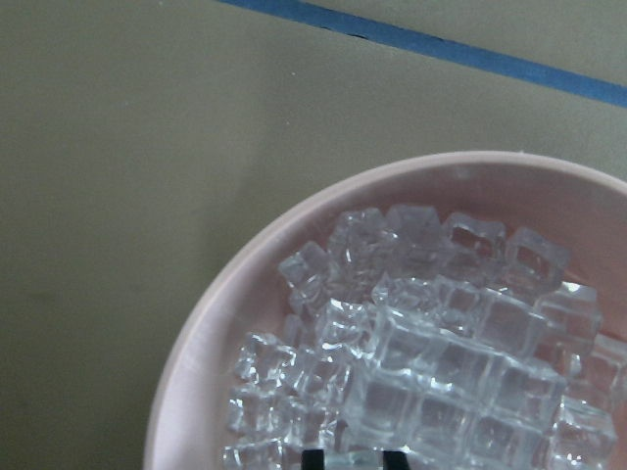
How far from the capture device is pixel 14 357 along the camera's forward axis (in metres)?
0.233

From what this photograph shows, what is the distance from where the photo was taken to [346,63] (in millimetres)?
227

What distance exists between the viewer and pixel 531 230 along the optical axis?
18.2cm

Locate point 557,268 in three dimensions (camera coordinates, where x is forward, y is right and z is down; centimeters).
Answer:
(18.7, 10.1, 1.5)

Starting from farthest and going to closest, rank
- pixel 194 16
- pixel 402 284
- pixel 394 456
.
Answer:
pixel 194 16, pixel 402 284, pixel 394 456

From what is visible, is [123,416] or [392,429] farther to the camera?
[123,416]

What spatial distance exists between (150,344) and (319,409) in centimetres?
10.0

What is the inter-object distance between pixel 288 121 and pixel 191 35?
6.5 centimetres

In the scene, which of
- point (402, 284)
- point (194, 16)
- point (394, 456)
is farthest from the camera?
point (194, 16)

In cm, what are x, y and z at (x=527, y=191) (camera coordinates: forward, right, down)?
(15.3, 7.2, -1.4)

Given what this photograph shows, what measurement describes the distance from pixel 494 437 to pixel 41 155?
0.247m

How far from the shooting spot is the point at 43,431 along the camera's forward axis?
9.22 inches

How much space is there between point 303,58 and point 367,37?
1.34 inches

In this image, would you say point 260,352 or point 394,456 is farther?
point 260,352

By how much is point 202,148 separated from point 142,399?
13.3cm

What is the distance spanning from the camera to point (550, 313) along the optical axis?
186 mm

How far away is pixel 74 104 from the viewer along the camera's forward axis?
229 mm

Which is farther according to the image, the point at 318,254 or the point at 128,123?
the point at 128,123

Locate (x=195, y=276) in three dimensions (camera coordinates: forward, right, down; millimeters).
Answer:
(232, -61, 22)

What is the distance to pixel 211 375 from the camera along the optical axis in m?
0.171

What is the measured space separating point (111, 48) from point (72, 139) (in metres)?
0.050

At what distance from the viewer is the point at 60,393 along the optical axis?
9.20 inches

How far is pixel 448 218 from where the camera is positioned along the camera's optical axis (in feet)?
0.596
